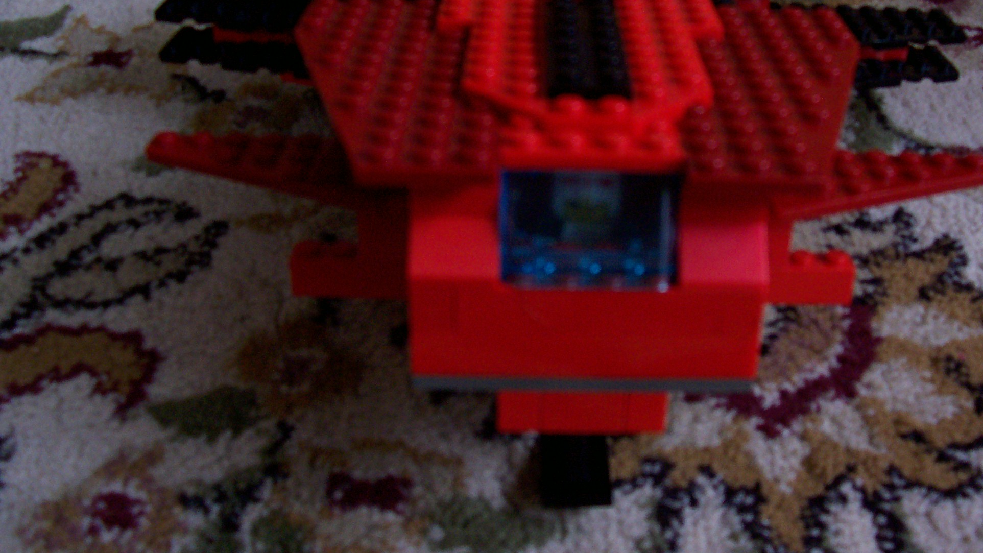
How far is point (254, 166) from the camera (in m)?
0.255
